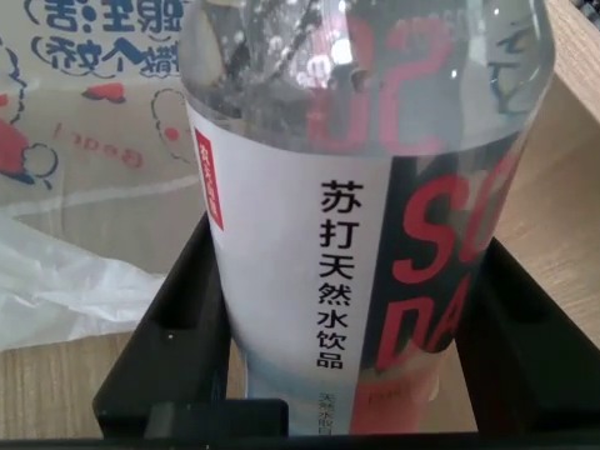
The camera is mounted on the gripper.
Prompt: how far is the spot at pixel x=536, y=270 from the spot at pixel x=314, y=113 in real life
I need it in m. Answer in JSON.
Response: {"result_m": 0.285}

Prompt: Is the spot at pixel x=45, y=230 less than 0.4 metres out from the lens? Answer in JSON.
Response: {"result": true}

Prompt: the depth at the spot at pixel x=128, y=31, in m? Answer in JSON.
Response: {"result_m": 0.283}

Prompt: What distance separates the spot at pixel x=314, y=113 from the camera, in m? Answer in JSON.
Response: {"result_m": 0.058}

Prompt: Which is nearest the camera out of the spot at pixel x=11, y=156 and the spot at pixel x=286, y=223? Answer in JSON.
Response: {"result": "spot at pixel x=286, y=223"}

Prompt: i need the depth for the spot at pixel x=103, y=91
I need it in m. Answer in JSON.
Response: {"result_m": 0.306}

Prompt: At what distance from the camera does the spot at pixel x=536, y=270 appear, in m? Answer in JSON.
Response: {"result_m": 0.285}

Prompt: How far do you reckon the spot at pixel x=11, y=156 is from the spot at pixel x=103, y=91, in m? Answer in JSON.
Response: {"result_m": 0.080}

